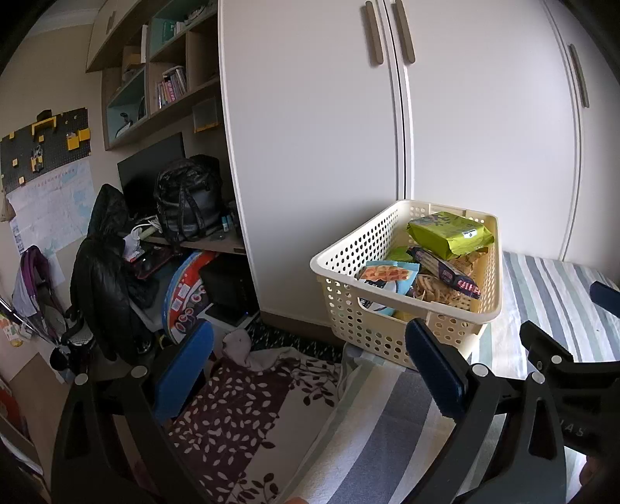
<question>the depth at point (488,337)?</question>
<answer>Depth: 227 millimeters.</answer>
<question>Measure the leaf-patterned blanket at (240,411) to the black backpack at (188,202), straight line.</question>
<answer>roughly 727 millimeters</answer>
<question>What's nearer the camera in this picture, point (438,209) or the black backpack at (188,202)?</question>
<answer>The closer one is point (438,209).</answer>
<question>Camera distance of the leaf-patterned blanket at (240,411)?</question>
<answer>It's about 540 millimeters away.</answer>
